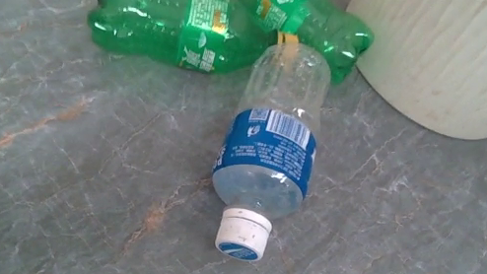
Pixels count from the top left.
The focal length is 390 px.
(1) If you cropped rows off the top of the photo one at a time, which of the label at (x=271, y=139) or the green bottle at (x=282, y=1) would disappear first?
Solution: the green bottle
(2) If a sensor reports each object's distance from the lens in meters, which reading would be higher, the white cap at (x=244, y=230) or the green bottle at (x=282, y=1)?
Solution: the green bottle
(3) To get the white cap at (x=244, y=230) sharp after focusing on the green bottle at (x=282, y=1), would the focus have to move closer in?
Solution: yes
